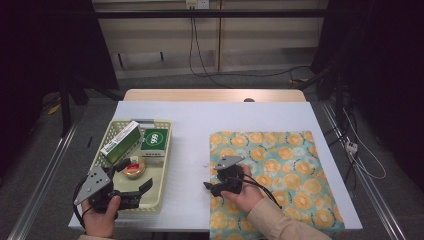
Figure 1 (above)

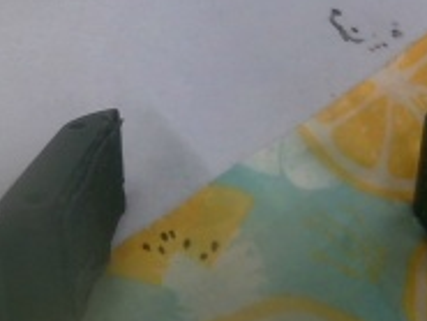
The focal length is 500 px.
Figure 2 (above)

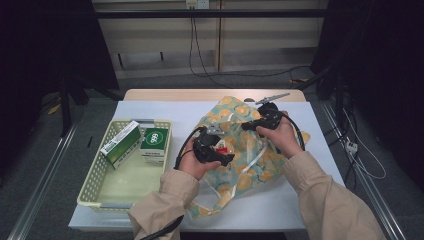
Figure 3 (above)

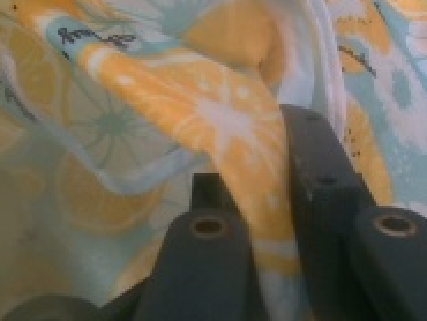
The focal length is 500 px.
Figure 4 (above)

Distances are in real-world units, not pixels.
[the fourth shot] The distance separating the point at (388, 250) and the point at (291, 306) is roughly 22 millimeters.
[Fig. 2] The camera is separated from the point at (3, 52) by 126 millimeters.
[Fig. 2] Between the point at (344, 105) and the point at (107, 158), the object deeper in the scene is the point at (344, 105).
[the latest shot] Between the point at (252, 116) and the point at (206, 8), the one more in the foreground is the point at (252, 116).
